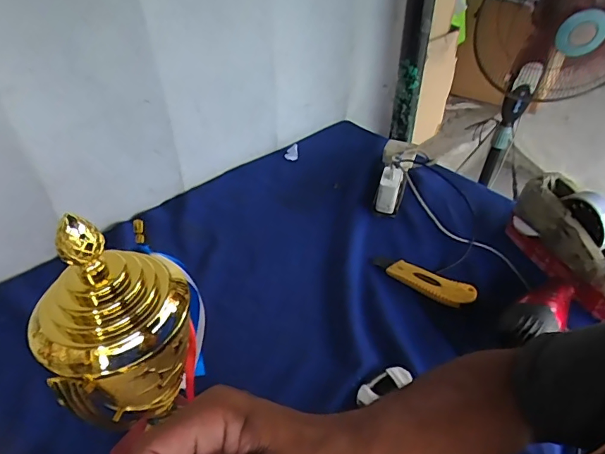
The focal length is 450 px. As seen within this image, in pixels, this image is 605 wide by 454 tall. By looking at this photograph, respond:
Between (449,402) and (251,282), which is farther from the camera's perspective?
(251,282)

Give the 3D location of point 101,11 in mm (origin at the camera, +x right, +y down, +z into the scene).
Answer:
(-244, -263, 547)

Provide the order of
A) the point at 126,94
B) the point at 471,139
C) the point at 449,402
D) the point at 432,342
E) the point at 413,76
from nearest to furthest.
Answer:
the point at 449,402 → the point at 432,342 → the point at 126,94 → the point at 413,76 → the point at 471,139

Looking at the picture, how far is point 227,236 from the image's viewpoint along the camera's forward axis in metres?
0.693

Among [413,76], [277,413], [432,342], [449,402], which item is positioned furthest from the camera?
[413,76]

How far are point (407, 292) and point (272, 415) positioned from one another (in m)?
0.411

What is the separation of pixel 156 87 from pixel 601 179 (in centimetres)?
170.2

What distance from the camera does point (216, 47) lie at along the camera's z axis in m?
0.708

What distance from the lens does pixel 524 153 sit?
155.2 centimetres

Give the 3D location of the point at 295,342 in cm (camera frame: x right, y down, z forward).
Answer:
(-0.8, 14.4, 55.8)

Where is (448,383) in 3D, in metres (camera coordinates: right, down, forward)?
(0.109, 0.117, 0.336)

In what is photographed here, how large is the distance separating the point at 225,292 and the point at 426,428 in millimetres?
375

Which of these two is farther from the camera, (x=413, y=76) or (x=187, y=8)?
(x=413, y=76)

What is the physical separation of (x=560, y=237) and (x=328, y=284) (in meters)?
0.311

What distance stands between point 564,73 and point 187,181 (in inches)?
37.36

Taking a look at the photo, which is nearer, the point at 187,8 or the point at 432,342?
the point at 432,342

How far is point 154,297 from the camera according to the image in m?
0.304

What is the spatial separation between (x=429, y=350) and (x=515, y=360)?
6.71 inches

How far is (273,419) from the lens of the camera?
0.227 m

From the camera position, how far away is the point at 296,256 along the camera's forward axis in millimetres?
678

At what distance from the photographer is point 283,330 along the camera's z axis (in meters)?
0.573

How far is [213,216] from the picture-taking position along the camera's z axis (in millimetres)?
721

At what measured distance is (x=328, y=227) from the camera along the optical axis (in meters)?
0.715
